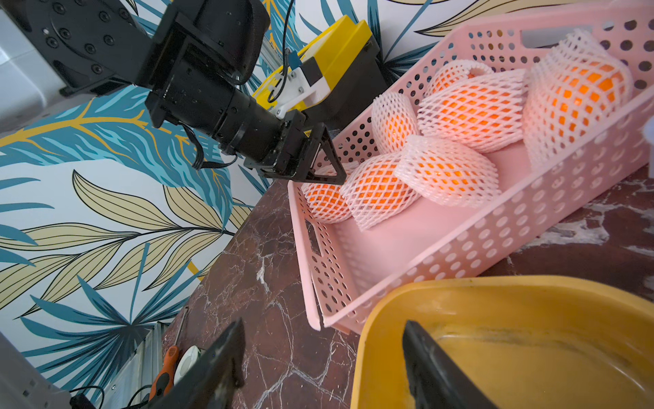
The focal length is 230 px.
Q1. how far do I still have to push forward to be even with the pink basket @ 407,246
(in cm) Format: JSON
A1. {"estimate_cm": 15.8}

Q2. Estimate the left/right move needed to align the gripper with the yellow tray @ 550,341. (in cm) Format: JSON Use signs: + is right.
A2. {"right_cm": 15.4}

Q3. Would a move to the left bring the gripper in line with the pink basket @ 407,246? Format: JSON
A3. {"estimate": false}

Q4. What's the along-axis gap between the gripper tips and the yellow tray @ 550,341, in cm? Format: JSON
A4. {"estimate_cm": 3.8}

